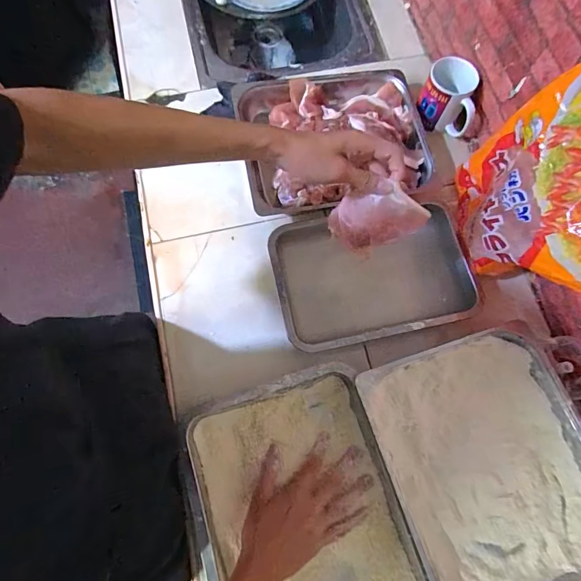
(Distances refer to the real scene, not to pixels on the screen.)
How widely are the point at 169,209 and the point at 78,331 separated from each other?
0.279 metres

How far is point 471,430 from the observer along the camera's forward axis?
1.677ft

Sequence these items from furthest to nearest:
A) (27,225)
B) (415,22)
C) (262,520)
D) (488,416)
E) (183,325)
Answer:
(27,225) > (415,22) > (183,325) > (488,416) > (262,520)

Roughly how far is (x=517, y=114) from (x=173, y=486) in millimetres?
649

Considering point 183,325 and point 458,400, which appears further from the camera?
point 183,325

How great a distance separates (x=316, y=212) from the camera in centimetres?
61.3

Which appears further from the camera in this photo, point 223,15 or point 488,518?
point 223,15

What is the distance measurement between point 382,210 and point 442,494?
37.1cm

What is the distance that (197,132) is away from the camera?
387 millimetres

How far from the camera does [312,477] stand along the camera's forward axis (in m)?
0.496

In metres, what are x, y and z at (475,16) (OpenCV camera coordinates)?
(0.311, -0.459, 0.636)

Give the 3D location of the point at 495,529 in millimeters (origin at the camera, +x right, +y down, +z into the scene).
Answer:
(264, 307, 489)

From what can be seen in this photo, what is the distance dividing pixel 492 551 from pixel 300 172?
0.532 m

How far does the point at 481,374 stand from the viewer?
0.531 m

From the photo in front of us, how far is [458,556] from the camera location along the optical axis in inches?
18.97

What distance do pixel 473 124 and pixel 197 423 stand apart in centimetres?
69.5

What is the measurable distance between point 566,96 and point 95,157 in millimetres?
508

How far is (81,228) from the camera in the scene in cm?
153.2

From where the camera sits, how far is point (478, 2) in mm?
625

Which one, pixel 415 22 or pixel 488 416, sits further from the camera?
pixel 415 22

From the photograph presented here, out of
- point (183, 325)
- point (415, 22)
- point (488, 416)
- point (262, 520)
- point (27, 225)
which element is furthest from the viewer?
point (27, 225)

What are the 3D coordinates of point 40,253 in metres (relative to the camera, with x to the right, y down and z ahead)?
(-0.933, -0.137, 1.419)

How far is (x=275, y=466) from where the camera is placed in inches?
19.37
